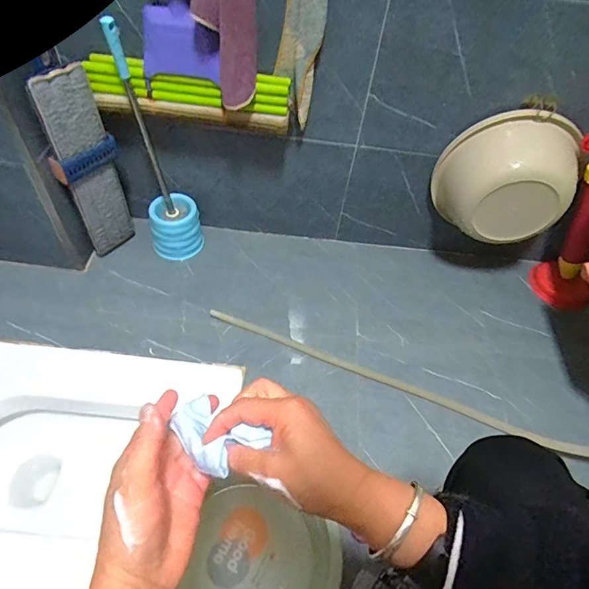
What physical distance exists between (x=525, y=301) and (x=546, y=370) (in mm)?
186

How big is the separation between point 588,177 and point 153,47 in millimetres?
841

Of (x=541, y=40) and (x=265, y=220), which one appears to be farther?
(x=265, y=220)

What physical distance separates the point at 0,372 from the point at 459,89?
1039mm

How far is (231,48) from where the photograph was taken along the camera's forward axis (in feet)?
2.21

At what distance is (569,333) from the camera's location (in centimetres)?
95.5

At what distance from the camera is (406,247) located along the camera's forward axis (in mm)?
1087

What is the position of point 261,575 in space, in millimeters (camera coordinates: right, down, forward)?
(-51, 436, 649)

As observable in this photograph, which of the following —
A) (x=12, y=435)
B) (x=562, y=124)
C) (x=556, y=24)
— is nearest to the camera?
(x=556, y=24)

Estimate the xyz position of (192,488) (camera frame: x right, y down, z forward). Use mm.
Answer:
(-80, 152, 328)

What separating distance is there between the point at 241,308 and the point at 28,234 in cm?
48.7

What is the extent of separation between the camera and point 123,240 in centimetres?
102.0

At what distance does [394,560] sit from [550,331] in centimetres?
87.4

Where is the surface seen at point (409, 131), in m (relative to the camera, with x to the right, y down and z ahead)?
(0.236, -0.334, 0.856)

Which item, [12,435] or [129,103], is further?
[12,435]

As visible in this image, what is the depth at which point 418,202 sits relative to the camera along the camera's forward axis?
0.99 m

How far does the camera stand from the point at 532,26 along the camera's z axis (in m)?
0.68

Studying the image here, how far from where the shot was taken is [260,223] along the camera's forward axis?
1.07 m

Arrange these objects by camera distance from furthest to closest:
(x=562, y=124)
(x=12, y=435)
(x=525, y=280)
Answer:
(x=525, y=280) → (x=12, y=435) → (x=562, y=124)

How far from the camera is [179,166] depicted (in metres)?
0.97

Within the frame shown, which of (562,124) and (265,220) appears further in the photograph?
(265,220)

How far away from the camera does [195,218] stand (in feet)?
3.20

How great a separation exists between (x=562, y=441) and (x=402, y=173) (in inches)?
24.96
